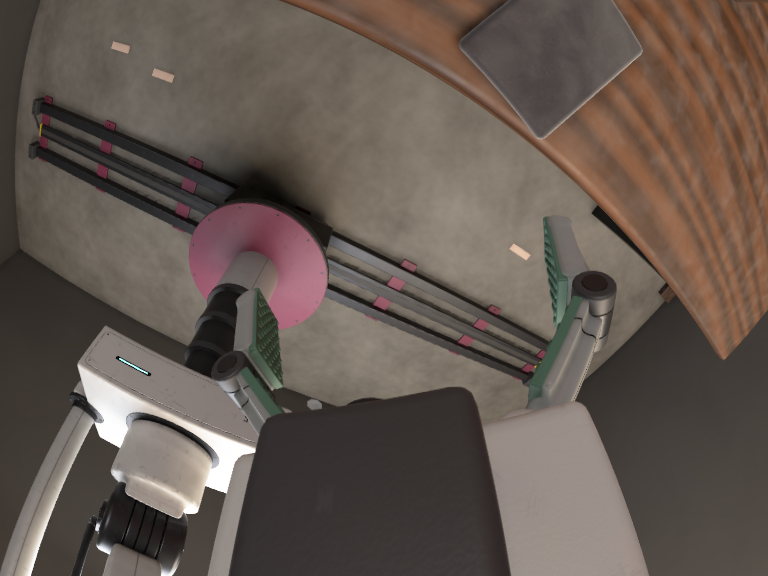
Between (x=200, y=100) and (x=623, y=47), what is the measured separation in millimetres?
1177

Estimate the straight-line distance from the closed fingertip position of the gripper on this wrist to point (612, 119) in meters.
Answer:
0.33

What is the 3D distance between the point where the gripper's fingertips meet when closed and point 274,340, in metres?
0.07

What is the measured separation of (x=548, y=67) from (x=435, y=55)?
11.0 cm

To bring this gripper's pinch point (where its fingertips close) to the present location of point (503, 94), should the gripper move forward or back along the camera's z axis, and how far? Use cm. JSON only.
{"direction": "forward", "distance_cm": 11.5}

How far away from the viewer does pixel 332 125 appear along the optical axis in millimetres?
997

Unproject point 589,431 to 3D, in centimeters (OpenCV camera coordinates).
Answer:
(3.6, 2.5, 4.9)

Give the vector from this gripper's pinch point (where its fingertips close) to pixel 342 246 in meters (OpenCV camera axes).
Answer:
(-0.158, -0.142, 1.048)

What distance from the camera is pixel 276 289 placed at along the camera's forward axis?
1.04 metres

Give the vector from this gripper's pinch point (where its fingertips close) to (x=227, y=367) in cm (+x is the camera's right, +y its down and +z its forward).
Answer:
(-6.5, 3.6, -4.6)

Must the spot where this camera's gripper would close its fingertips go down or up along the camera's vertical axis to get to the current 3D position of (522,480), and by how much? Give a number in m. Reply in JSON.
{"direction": "down", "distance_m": 0.039}

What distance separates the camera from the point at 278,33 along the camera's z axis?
810 mm

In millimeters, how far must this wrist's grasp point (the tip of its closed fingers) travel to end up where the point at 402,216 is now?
1058

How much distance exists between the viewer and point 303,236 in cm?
94.0

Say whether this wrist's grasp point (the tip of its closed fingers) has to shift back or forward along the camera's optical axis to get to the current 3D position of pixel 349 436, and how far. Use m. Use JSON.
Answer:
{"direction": "back", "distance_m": 0.118}

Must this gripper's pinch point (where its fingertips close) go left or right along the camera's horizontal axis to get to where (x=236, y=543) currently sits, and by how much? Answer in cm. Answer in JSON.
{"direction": "left", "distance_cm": 2.6}

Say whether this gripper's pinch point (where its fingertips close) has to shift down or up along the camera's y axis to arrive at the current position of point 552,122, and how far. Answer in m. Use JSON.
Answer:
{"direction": "up", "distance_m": 0.158}

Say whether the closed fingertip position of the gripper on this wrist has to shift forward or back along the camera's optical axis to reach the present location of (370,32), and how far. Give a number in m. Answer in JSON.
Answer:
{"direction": "forward", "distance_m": 0.095}

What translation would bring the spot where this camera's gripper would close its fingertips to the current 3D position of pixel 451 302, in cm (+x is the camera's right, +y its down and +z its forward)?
(26.6, 6.6, 119.7)

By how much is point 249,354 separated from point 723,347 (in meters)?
0.98
